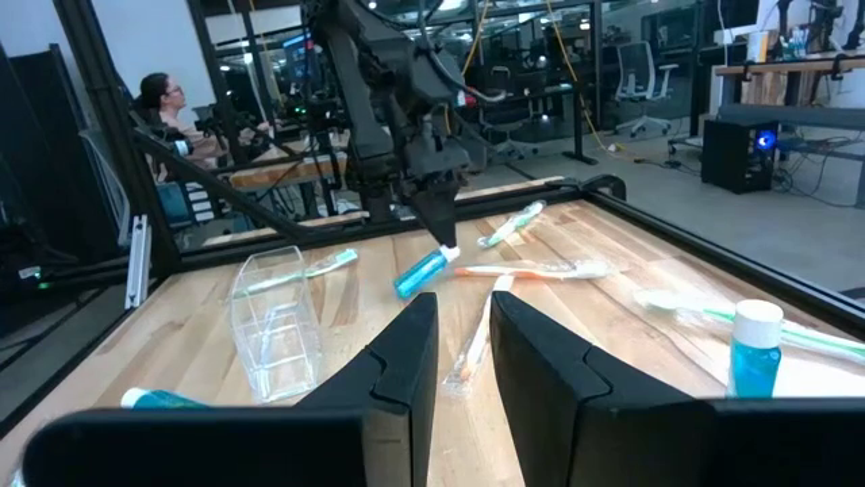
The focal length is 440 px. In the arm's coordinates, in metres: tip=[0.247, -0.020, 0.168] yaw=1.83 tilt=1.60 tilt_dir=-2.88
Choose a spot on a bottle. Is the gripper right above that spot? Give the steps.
Bottle: pixel (754, 352)
Where the gripper would land: below the picture
Offset right in the picture ~ 0.155 m
Offset up in the picture ~ 0.118 m
Picture right, in the arm's axes = (cos(yaw), sin(yaw)) = (cos(1.83), sin(1.83)) = (-0.256, 0.967)
Picture up, in the arm's axes = (-sin(yaw), cos(yaw)) = (-0.967, -0.256)
Move = offset right * picture right + offset up * picture up = 0.155 * (-0.256, 0.967) + 0.118 * (-0.967, -0.256) = (-0.154, 0.120) m
Target = tip + move = (0.247, -0.020) + (-0.154, 0.120) = (0.093, 0.100) m
Length of the move = sqrt((-0.154)**2 + 0.120**2) = 0.195 m
Lined up (within 0.02 m)? 0.195 >= 0.02, so no
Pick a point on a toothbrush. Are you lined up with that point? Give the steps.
Toothbrush: pixel (803, 337)
Where the gripper would land: below the picture
Offset right in the picture ~ 0.260 m
Offset up in the picture ~ 0.210 m
Picture right, in the arm's axes = (cos(yaw), sin(yaw)) = (cos(1.83), sin(1.83)) = (-0.256, 0.967)
Picture up, in the arm's axes = (-sin(yaw), cos(yaw)) = (-0.967, -0.256)
Move = offset right * picture right + offset up * picture up = 0.260 * (-0.256, 0.967) + 0.210 * (-0.967, -0.256) = (-0.270, 0.198) m
Target = tip + move = (0.247, -0.020) + (-0.270, 0.198) = (-0.023, 0.178) m
Length of the move = sqrt((-0.270)**2 + 0.198**2) = 0.335 m
Lined up (within 0.02 m)? 0.335 >= 0.02, so no
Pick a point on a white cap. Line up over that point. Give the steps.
White cap: pixel (758, 318)
Where the gripper would land: below the picture
Offset right in the picture ~ 0.158 m
Offset up in the picture ~ 0.120 m
Picture right, in the arm's axes = (cos(yaw), sin(yaw)) = (cos(1.83), sin(1.83)) = (-0.256, 0.967)
Picture up, in the arm's axes = (-sin(yaw), cos(yaw)) = (-0.967, -0.256)
Move = offset right * picture right + offset up * picture up = 0.158 * (-0.256, 0.967) + 0.120 * (-0.967, -0.256) = (-0.156, 0.122) m
Target = tip + move = (0.247, -0.020) + (-0.156, 0.122) = (0.091, 0.102) m
Length of the move = sqrt((-0.156)**2 + 0.122**2) = 0.198 m
Lined up before the move (within 0.02 m)? 0.198 >= 0.02, so no
